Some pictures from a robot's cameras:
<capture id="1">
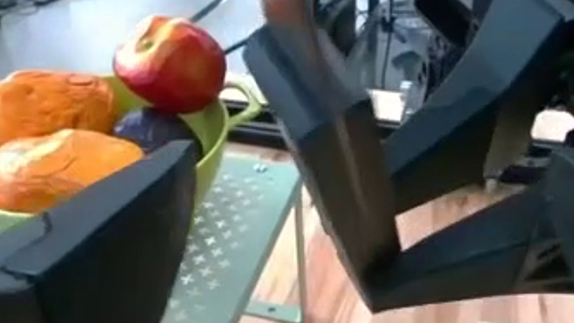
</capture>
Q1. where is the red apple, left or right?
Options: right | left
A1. left

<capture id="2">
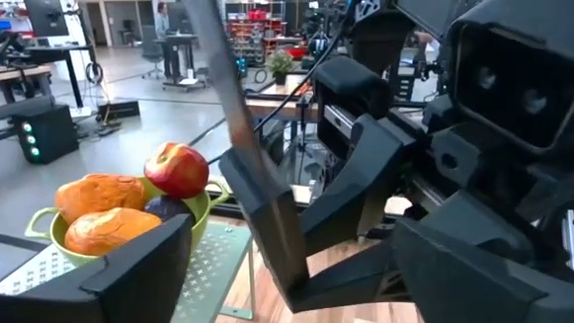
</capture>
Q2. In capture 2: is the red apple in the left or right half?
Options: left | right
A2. left

